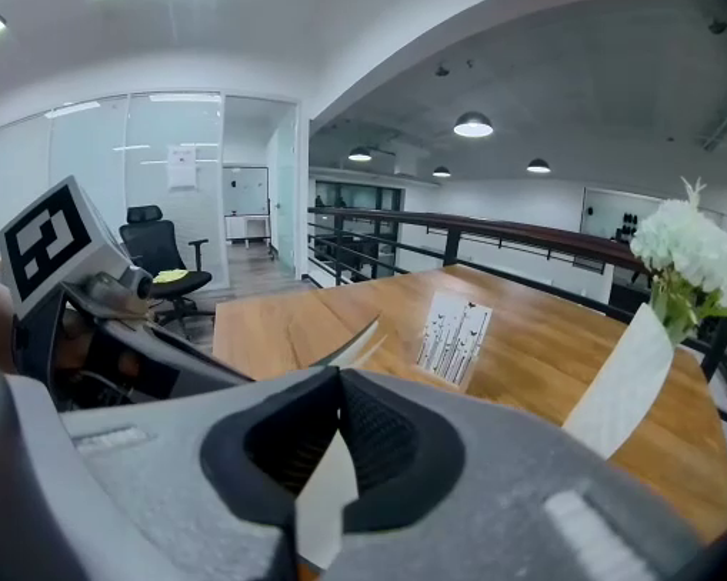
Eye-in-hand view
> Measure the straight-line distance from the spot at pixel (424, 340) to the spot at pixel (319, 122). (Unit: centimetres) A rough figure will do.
Approximately 303 centimetres.
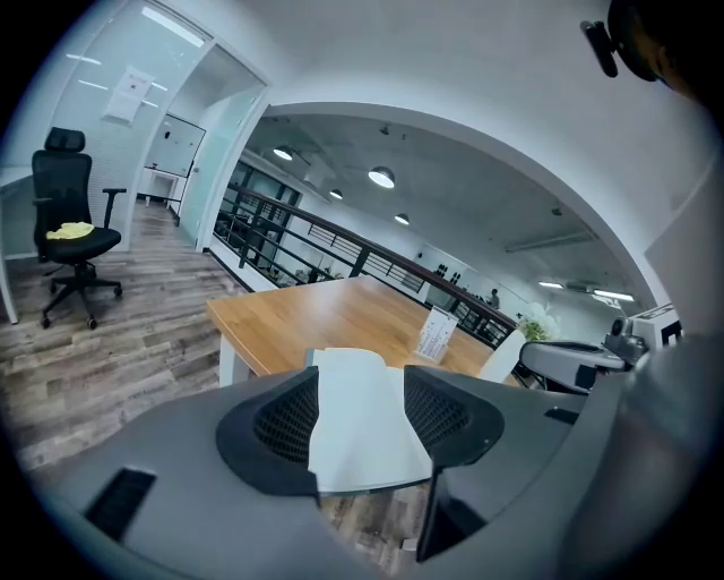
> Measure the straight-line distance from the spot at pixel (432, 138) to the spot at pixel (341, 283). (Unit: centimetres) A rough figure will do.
Approximately 348 centimetres.
